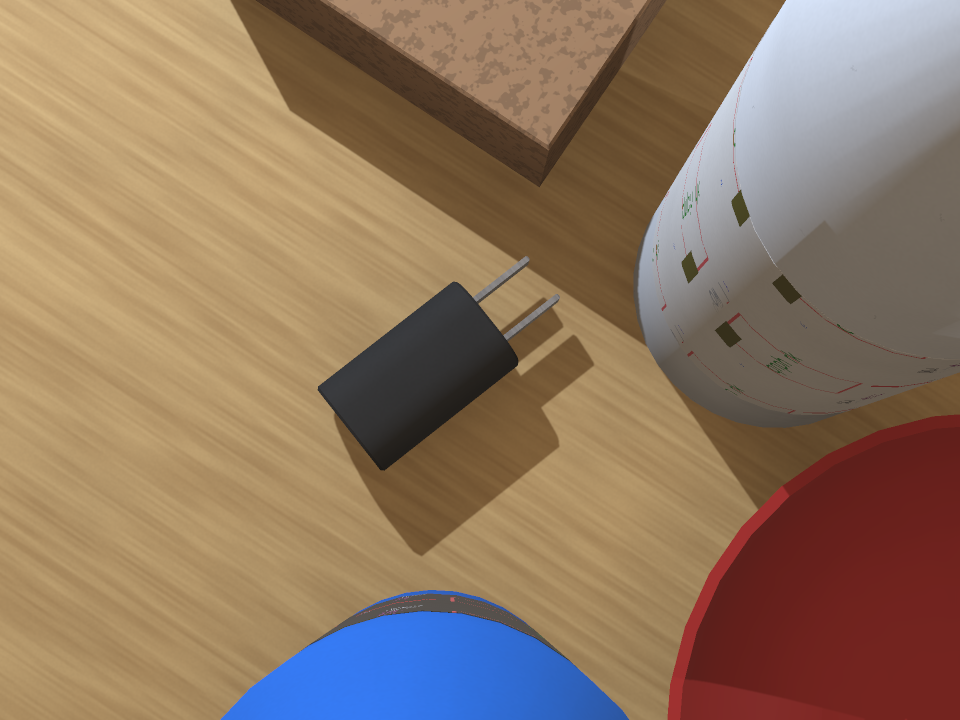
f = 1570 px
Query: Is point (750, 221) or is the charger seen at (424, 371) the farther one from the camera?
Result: the charger seen at (424, 371)
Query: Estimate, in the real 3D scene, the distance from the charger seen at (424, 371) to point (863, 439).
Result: 11 centimetres
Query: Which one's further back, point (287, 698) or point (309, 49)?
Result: point (309, 49)
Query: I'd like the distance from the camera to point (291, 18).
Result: 42 centimetres
